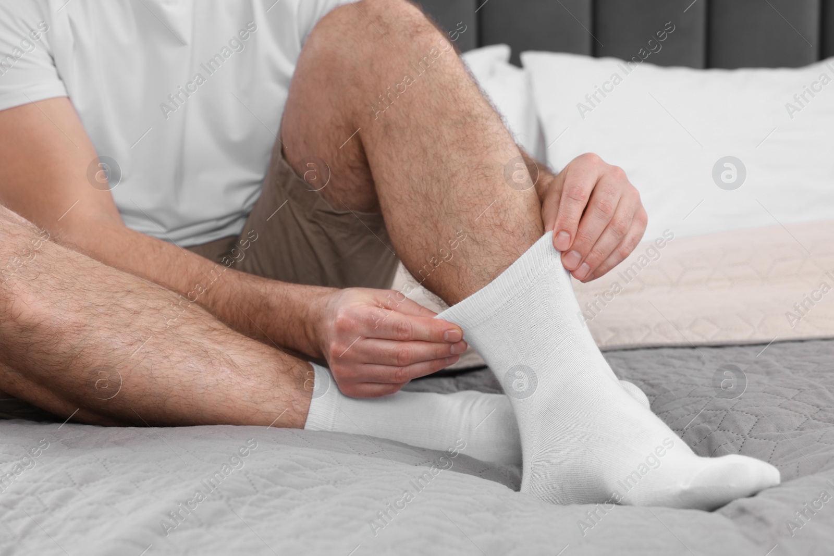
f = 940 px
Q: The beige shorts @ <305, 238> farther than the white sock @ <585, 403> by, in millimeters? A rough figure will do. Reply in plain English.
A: The camera's distance to the beige shorts @ <305, 238> is greater than its distance to the white sock @ <585, 403> by 323 millimeters.
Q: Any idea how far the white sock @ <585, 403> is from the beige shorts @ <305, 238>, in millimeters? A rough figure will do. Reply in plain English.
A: Taking depth into account, the white sock @ <585, 403> and the beige shorts @ <305, 238> are 443 millimeters apart.
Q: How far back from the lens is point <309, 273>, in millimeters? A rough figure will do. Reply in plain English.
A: Point <309, 273> sits 1114 millimeters from the camera.
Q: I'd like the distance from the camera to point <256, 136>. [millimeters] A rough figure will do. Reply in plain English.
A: In this image, the depth of point <256, 136> is roughly 1169 millimeters.
